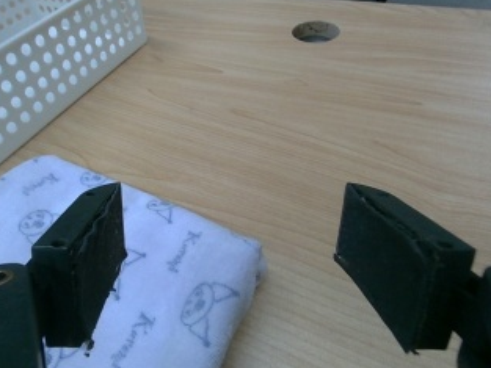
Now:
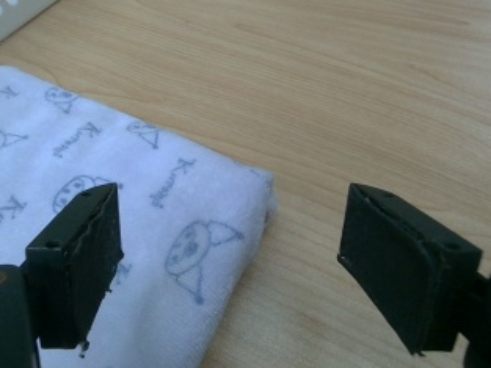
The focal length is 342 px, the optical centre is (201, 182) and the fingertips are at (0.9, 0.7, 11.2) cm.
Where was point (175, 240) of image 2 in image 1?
[188, 298]
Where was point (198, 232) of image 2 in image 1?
[205, 291]
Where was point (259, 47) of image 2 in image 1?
[251, 129]
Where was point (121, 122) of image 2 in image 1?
[142, 201]
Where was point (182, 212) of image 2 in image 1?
[192, 275]
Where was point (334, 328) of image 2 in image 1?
[317, 365]
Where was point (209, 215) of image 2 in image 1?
[213, 278]
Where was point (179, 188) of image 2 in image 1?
[189, 256]
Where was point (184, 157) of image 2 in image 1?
[192, 230]
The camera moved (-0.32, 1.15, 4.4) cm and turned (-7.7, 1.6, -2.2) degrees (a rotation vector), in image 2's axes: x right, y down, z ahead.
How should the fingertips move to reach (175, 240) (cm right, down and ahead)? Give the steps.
Match in image 1: (188, 298)
Lens distortion: small
Corrected for the turn = (188, 298) rotated by (7.7, -1.6, 2.2) degrees = (176, 248)
Disparity in y = 248 - 240 = 8 px, too small to triangulate
Depth by eye ~ 12.1 cm
Right of the camera = (x - centre x) * depth / focal length = (175 - 201) * 12.1 / 342 = -0.9 cm
Down from the camera = (y - centre y) * depth / focal length = (240 - 182) * 12.1 / 342 = 2.1 cm
From the fingertips = (right, down, depth) - fingertips = (-0.9, 2.1, 12.1) - (0.9, 0.7, 11.2) = (-1.8, 1.4, 0.9) cm
Between the fingers? maybe
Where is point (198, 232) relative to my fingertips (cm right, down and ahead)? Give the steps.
Match in image 1: (205, 291)
Lens distortion: small, but there's too little parallax to triangulate reliably
Depth by eye ~ 11.9 cm
Right of the camera = (x - centre x) * depth / focal length = (198 - 201) * 11.9 / 342 = -0.1 cm
Down from the camera = (y - centre y) * depth / focal length = (232 - 182) * 11.9 / 342 = 1.7 cm
From the fingertips = (right, down, depth) - fingertips = (-0.1, 1.7, 11.9) - (0.9, 0.7, 11.2) = (-1.0, 1.0, 0.7) cm
Between the fingers? maybe
